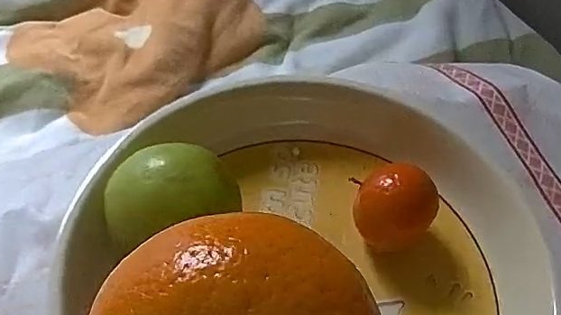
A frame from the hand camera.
Does the small red tomato at pixel (397, 203) exceed the width that fits between gripper fingers opened to 90 mm? Write 1 for yes and 0 for no.
0
In terms of the image's left and right, which way does the green apple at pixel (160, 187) go to reach the small red tomato at pixel (397, 203)?
right
